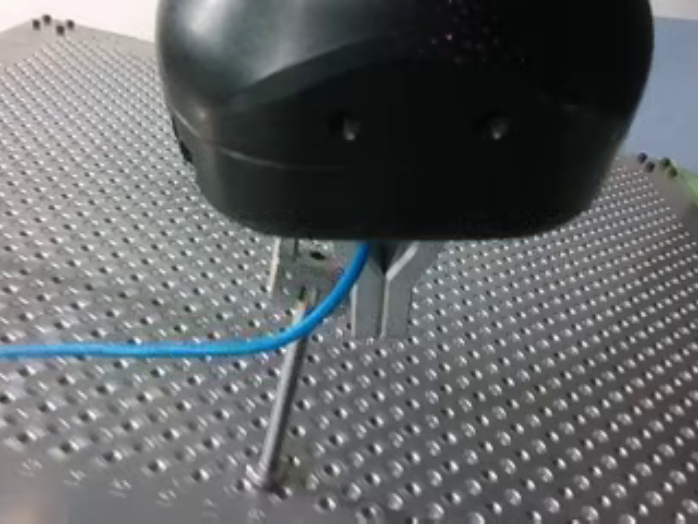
the post at (280, 422) depth from viewpoint - 28.5 cm
more remote of pixel (611, 466) and pixel (653, 245) - Pixel (653, 245)
depth at pixel (284, 457) - 31.7 cm
farther one between pixel (413, 376) and pixel (38, 448) - Pixel (413, 376)
pixel (121, 274) observed depth - 41.4 cm
pixel (315, 391) distance from lens - 36.1 cm
Euclidean pixel (284, 457)–the post at (280, 422) - 4.1 cm
